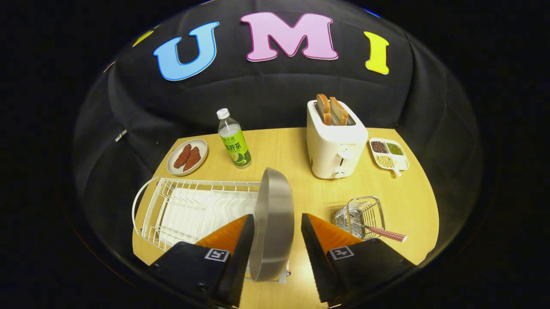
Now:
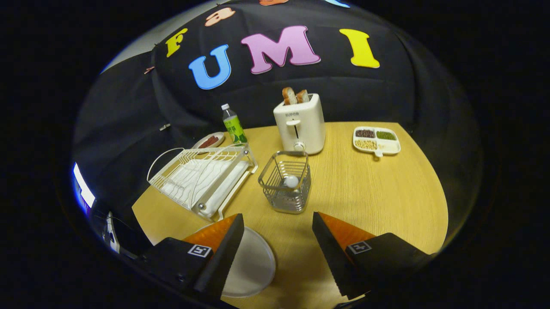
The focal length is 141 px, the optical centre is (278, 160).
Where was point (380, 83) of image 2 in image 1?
[384, 89]
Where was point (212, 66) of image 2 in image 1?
[187, 49]
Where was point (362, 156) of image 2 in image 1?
[384, 174]
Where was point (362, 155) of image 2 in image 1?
[383, 172]
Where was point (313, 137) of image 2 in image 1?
[354, 163]
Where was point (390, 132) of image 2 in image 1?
[396, 144]
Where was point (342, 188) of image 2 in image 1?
hidden
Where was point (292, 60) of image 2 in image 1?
[305, 51]
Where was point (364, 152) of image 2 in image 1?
[384, 170]
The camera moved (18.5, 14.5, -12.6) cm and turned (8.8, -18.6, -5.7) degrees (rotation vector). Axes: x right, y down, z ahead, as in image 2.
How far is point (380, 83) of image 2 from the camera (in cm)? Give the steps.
Same point in image 1: (384, 89)
Lens distortion: too large to triangulate
Depth by eye: about 43.0 cm
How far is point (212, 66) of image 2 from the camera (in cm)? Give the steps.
Same point in image 1: (187, 49)
Lens distortion: too large to triangulate
Depth by eye: about 55.2 cm
